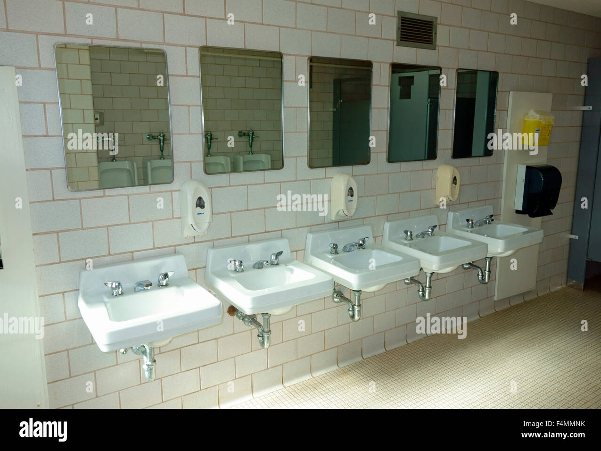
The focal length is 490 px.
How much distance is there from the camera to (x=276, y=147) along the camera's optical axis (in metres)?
2.74

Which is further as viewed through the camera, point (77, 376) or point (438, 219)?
point (438, 219)

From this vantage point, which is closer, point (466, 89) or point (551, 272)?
point (466, 89)

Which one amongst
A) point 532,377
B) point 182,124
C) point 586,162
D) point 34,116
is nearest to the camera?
point 34,116

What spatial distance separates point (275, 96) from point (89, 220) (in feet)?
3.84

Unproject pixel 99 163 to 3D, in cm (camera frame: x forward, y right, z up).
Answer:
(223, -92, 28)

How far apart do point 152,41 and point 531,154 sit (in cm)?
325

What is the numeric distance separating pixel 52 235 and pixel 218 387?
4.03 ft

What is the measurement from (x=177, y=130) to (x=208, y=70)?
345mm

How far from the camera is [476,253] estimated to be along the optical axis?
3.05 m

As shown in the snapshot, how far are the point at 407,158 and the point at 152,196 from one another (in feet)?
5.86

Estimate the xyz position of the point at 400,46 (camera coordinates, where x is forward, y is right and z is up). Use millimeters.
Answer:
(3166, 651, 1166)

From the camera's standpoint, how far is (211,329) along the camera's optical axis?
2.68 metres

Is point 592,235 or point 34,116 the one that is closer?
point 34,116

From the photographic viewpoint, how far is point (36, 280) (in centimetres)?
214

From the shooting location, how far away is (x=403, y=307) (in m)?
3.56

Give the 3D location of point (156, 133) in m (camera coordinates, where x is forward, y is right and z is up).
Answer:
(2.35, -0.70, 0.44)

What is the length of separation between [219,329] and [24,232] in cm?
110

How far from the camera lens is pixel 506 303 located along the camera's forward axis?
4.34 m

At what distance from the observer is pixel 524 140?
4.04 m

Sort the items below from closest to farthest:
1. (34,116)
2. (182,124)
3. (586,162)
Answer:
(34,116) < (182,124) < (586,162)

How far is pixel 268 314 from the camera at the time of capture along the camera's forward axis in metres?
2.52

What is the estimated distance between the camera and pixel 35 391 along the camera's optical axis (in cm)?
220
